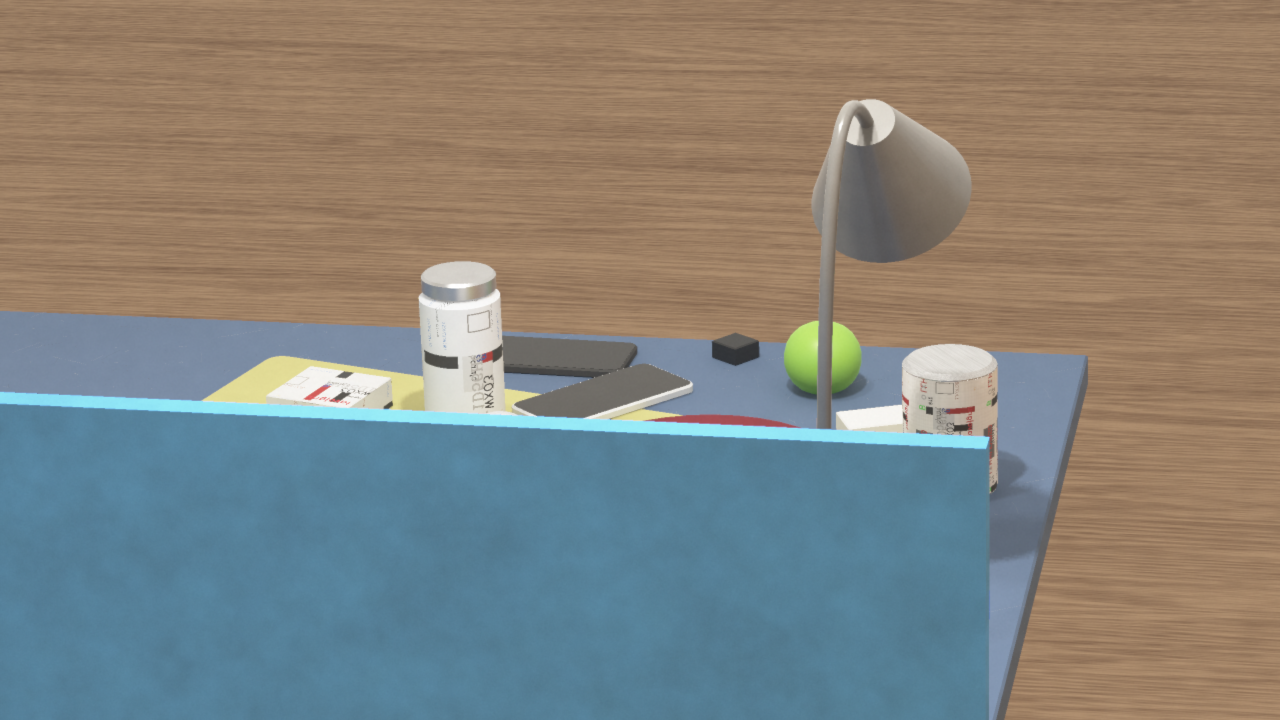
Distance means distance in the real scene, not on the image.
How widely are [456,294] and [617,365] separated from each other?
0.802 feet

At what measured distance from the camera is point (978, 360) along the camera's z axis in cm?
292.0

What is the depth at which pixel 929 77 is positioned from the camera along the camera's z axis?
22.625 feet

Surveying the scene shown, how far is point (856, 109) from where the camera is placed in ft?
8.502

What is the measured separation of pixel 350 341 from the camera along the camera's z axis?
332.3cm

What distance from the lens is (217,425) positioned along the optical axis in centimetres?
245.4

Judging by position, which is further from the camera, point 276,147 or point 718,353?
point 276,147

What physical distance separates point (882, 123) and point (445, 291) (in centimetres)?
52.3

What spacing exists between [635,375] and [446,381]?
214mm

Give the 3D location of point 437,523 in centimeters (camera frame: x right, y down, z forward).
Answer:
(-13.2, 10.6, 244.7)

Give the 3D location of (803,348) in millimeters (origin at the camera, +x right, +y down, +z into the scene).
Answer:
(136, -10, 3136)

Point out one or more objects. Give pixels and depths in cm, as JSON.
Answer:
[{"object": "jar", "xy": [461, 339], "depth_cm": 303.4}]

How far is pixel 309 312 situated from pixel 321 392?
105.89 inches

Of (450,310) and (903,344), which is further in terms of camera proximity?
(903,344)

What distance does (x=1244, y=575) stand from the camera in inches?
188.05

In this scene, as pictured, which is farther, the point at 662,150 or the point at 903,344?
the point at 662,150

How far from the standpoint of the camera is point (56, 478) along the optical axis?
2.492 metres

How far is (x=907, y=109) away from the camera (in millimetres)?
6713
